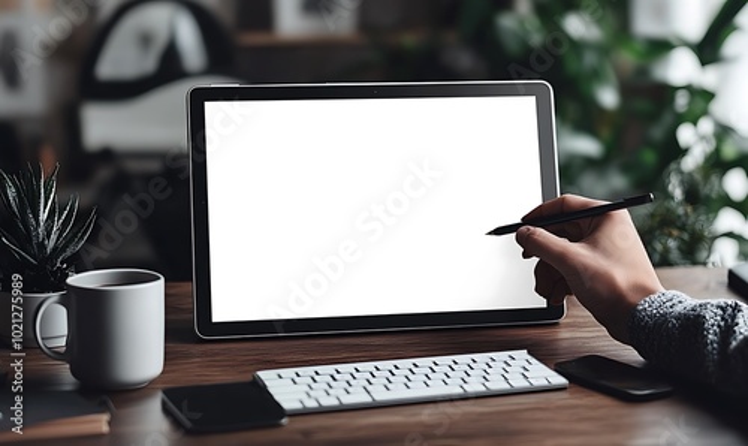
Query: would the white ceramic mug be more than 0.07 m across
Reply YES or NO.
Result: YES
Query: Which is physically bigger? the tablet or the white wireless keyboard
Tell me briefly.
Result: Probably the tablet.
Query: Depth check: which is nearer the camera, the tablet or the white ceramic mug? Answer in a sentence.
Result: I'd say the white ceramic mug.
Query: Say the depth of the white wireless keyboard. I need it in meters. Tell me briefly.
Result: 1.28 m or so.
